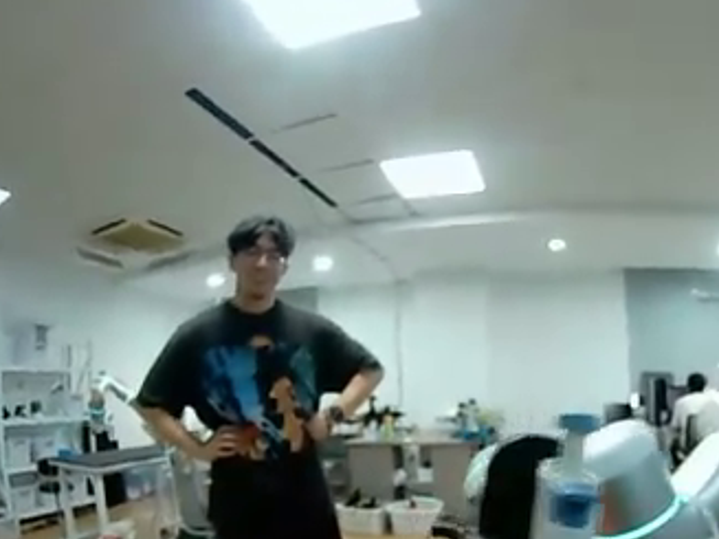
Estimate how far the spot at (115, 258) lies from the spot at (84, 269) in the physical scene. Give it in m. A rough figure will do. Leave out the unit.
0.7

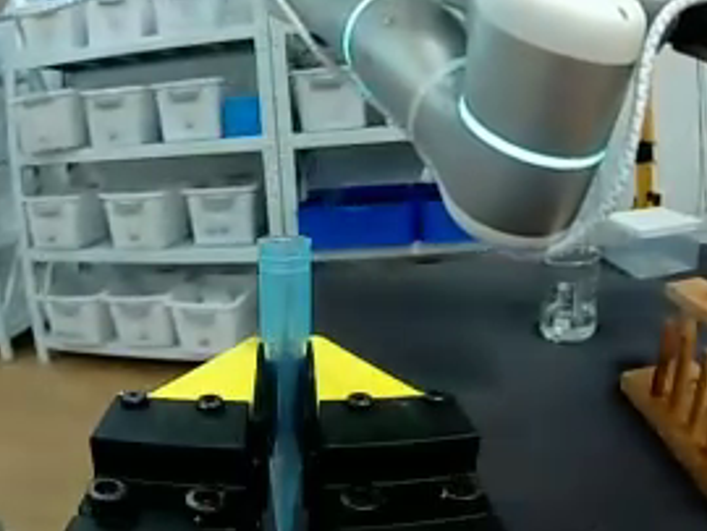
Estimate how far the spot at (221, 289) lies from the spot at (236, 24) in the physical scene. Give it in m. A rough figure will do. Leave out the unit.
1.1

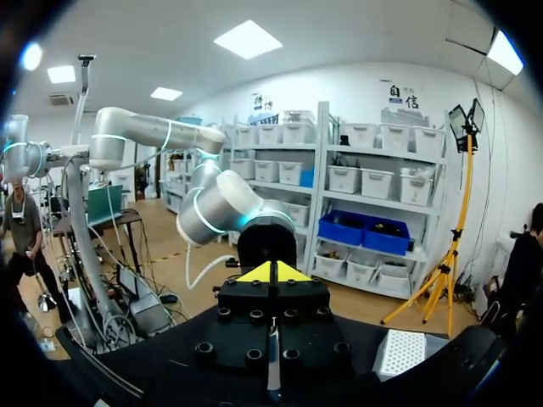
Estimate how far the spot at (258, 161) lies from the spot at (151, 197) in the physical scene. Give it in m. A rough figure will do. Leave out the unit.
4.6

